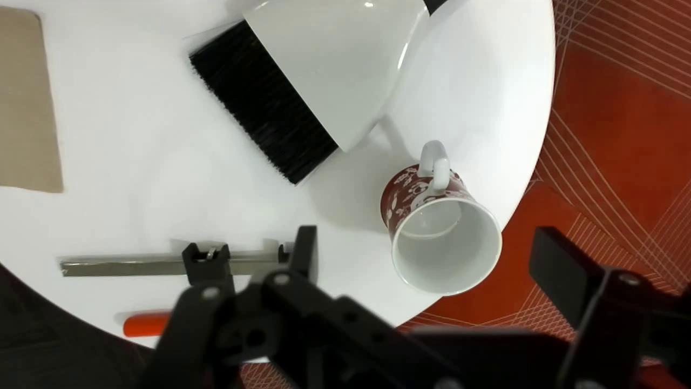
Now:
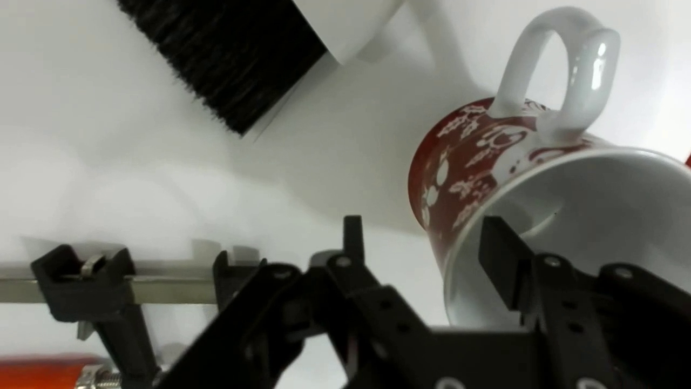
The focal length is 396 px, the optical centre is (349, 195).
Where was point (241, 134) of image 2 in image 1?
[295, 185]
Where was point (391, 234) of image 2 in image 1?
[372, 234]
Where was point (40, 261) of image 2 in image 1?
[185, 251]
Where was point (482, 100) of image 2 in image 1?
[416, 165]
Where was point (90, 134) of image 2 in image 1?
[215, 184]
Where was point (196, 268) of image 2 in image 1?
[265, 254]
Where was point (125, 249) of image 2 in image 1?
[226, 245]
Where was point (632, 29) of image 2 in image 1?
[487, 131]
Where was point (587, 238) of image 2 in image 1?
[470, 234]
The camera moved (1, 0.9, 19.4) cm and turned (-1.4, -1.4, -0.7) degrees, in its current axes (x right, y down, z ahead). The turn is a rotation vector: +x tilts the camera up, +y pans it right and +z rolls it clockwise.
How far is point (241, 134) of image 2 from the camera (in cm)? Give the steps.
In image 1: (295, 185)
Lens distortion: small
Without the rotation = (295, 185) rotated by (1.4, 1.4, 0.7) degrees = (305, 175)
Parallax in x = 305 - 241 = 64 px
Pixels from centre = 305 - 349 = -44 px
Depth = (focal length * move right - pixels from centre * move ahead) / parallax = (396 * 1 - (-44) * 19.4) / 64 = (396 - (-853.6)) / 64 = 1249.6 / 64 = 19.5 cm
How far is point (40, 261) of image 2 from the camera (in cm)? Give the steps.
In image 1: (185, 251)
Lens distortion: small
Without the rotation = (185, 251) rotated by (1.4, 1.4, 0.7) degrees = (196, 239)
Parallax in x = 196 - 40 = 156 px
Pixels from centre = 196 - 349 = -153 px
Depth = (focal length * move right - pixels from centre * move ahead) / parallax = (396 * 1 - (-153) * 19.4) / 156 = (396 - (-2968.2)) / 156 = 3364.2 / 156 = 21.6 cm
